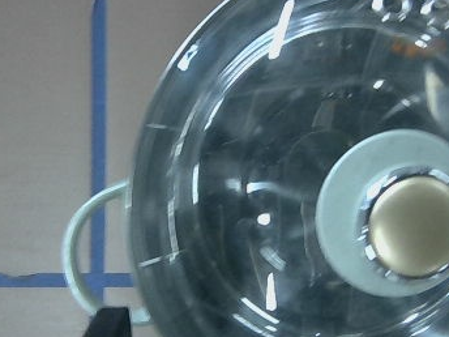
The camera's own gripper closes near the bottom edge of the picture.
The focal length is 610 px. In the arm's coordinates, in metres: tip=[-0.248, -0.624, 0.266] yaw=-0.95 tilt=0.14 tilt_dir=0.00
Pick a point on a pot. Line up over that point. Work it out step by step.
Pot: pixel (381, 158)
Going straight down, the gripper lands at: (263, 195)
Offset right in the image ~ 0.038 m
Offset up in the image ~ 0.036 m
Image right, in the arm's axes = (cos(yaw), sin(yaw)) = (cos(-0.95), sin(-0.95)) = (0.582, -0.813)
Image up, in the arm's axes = (-sin(yaw), cos(yaw)) = (0.813, 0.582)
Move = offset right * image right + offset up * image up = 0.038 * (0.582, -0.813) + 0.036 * (0.813, 0.582) = (0.051, -0.010) m
Target = tip + move = (-0.248, -0.624) + (0.051, -0.010) = (-0.197, -0.634) m
Distance to move = sqrt(0.051**2 + (-0.010)**2) = 0.052 m
Lined up already (within 0.02 m)? 0.052 >= 0.02, so no
